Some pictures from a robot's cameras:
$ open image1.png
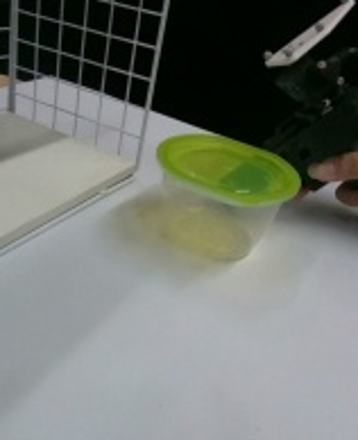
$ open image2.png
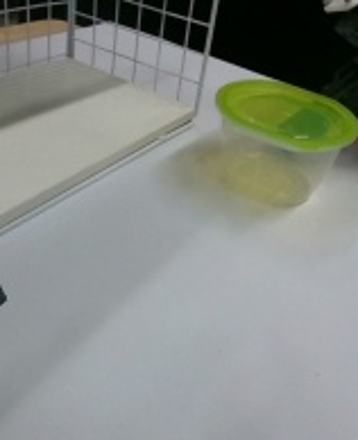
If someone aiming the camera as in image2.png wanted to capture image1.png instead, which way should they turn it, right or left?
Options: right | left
right
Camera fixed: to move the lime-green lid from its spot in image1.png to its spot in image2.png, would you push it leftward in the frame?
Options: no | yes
no
